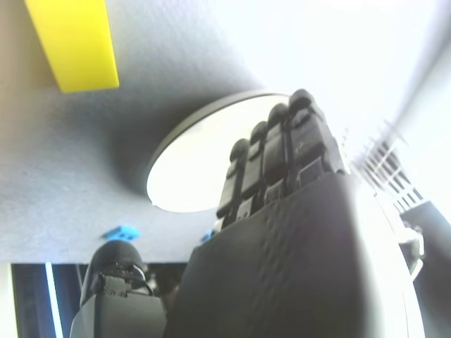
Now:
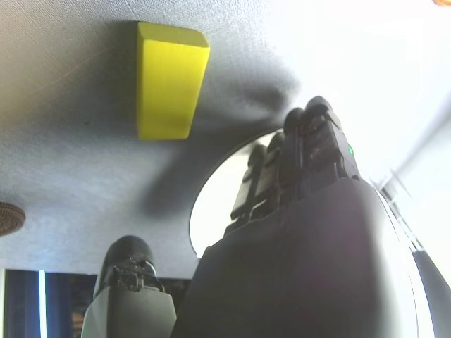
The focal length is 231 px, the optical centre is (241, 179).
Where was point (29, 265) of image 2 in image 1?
[16, 258]
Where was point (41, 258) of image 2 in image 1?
[23, 248]
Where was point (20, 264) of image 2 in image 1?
[6, 257]
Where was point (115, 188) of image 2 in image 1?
[70, 161]
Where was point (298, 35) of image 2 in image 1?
out of view
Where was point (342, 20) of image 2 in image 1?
out of view
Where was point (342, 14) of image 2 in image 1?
out of view
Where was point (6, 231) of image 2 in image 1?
out of view
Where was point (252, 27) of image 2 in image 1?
out of view
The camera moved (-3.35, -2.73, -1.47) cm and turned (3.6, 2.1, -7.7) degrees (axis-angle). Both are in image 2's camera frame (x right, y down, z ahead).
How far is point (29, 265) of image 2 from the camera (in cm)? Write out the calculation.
Match in image 1: (16, 258)
Lens distortion: too large to triangulate
Depth by eye ≈ 24.4 cm
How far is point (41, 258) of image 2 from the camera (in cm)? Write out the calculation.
Match in image 1: (23, 248)
Lens distortion: small
With the camera's turn undone = (23, 248) rotated by (-3.6, -2.1, 7.7) degrees = (-6, 235)
Parallax in x = -6 - 41 = -47 px
Pixels from centre = -6 - 241 = -247 px
Depth = (focal length * move right - pixels from centre * move ahead) / parallax = (231 * (-3.35) - (-247) * (-1.47)) / (-47) = (-773.85 - 363.09) / (-47) = -1136.94 / (-47) = 24.2 cm
